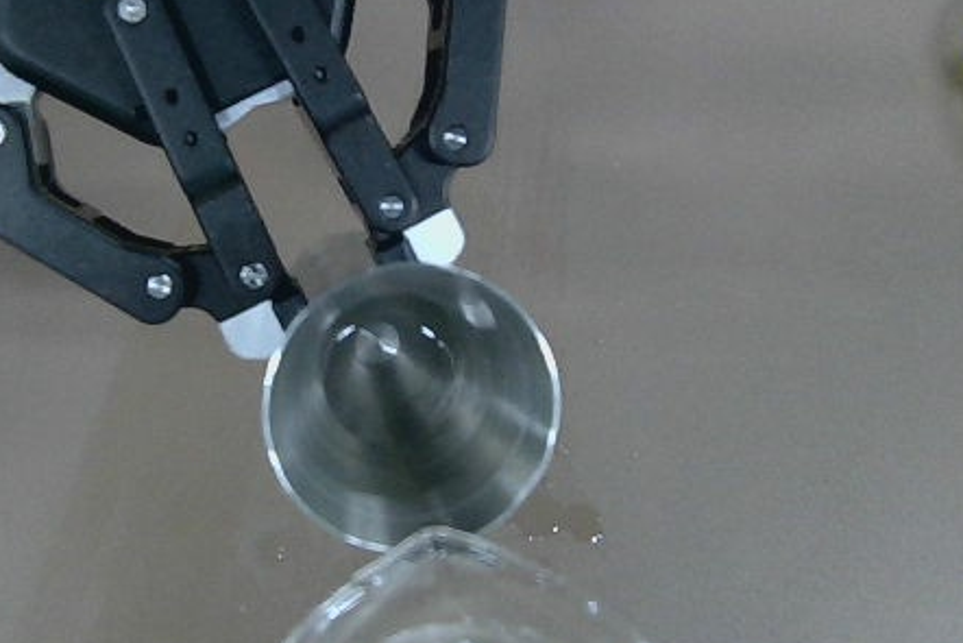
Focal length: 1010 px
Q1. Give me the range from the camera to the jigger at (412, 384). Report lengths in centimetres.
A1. 19.2

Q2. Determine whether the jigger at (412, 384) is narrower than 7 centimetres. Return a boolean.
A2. True

